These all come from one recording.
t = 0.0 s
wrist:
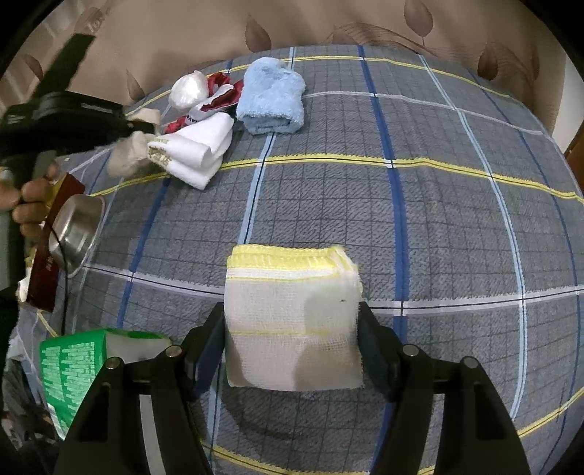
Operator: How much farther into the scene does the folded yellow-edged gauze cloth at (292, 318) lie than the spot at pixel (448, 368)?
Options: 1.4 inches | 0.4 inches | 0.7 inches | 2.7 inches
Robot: 1.4 inches
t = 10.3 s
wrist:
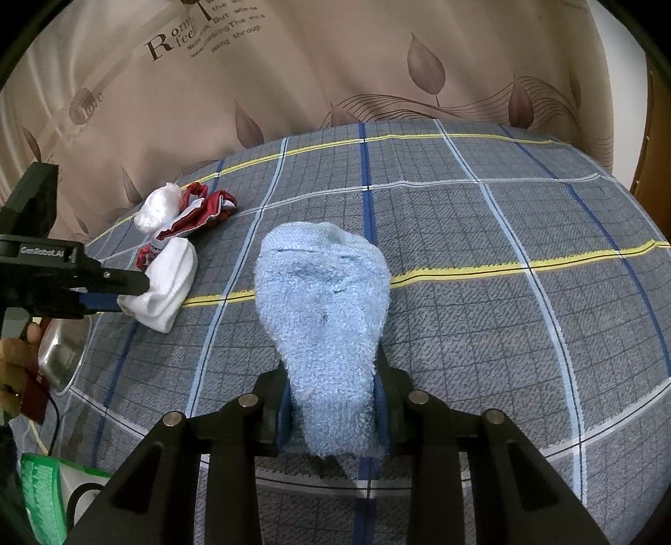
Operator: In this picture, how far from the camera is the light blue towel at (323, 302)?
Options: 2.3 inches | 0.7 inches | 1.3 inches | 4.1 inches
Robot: 4.1 inches
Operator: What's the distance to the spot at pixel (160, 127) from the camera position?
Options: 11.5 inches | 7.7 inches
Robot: 11.5 inches
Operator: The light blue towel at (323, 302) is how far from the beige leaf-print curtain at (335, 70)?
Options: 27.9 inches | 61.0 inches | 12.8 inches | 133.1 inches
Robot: 12.8 inches
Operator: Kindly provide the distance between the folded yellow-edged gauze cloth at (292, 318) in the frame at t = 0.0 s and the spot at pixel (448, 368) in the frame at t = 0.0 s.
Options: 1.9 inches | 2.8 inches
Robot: 2.8 inches
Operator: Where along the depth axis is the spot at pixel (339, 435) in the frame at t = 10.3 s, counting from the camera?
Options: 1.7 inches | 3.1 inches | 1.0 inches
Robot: 3.1 inches
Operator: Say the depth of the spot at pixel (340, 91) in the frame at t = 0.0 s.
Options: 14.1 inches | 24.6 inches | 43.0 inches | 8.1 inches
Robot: 8.1 inches
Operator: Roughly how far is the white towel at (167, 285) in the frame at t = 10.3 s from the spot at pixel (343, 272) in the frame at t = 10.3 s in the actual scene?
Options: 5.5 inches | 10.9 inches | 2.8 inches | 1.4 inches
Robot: 5.5 inches
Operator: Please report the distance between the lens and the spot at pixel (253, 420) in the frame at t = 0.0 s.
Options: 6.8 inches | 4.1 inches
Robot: 4.1 inches
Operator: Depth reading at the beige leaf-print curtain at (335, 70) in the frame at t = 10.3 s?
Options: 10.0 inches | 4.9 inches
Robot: 10.0 inches
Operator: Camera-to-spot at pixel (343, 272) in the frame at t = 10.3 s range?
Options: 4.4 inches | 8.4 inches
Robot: 4.4 inches
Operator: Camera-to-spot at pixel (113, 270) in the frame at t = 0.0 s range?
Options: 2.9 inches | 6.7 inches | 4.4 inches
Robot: 6.7 inches
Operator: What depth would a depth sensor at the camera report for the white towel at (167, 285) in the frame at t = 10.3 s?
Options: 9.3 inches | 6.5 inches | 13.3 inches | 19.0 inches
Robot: 6.5 inches
